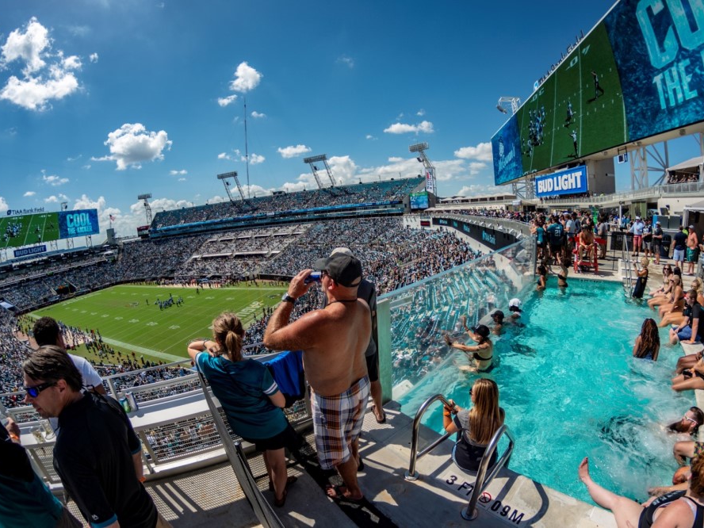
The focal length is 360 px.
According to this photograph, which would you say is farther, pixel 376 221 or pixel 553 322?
pixel 376 221

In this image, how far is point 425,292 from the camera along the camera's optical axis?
5.24 meters

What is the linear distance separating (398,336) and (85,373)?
337 centimetres

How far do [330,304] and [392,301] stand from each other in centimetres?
198

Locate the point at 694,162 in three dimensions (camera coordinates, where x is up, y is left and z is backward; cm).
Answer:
(784, -2632, -2779)

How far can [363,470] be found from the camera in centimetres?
306

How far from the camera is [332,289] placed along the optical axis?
7.90ft

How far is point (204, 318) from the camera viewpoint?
32.3 m

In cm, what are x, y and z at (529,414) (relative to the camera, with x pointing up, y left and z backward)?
(-202, -238, -481)

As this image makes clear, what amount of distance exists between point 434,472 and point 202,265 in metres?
59.5

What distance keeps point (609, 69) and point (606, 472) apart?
27.8 m

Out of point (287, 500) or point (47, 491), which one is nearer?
point (47, 491)

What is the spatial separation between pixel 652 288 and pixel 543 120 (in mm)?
28484

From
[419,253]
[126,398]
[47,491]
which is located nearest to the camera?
[47,491]

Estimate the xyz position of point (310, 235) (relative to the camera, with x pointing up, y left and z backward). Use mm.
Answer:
(4592, 6852, -58236)

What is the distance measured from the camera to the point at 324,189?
78373 mm

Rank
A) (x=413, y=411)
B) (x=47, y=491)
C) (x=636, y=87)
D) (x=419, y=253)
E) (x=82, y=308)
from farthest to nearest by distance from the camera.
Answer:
(x=82, y=308)
(x=419, y=253)
(x=636, y=87)
(x=413, y=411)
(x=47, y=491)

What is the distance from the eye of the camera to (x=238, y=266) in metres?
51.7

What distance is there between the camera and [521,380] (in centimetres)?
569

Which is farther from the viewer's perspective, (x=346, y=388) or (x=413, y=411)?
(x=413, y=411)

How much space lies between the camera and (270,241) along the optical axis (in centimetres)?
6006

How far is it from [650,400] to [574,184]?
67.5 ft

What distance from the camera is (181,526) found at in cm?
269
